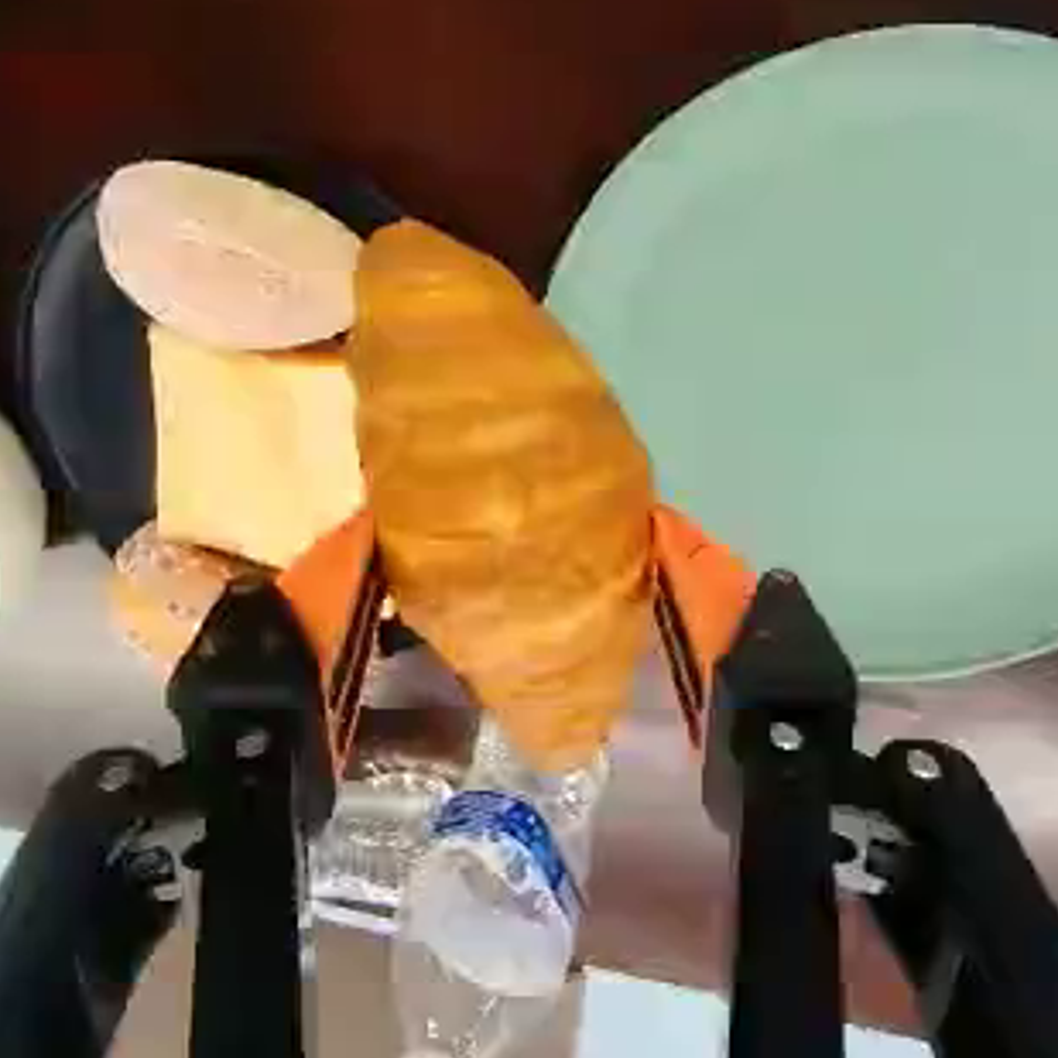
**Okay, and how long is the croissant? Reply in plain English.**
About 130 millimeters.

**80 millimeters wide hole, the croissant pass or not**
yes

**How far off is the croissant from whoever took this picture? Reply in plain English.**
Roughly 165 millimeters.

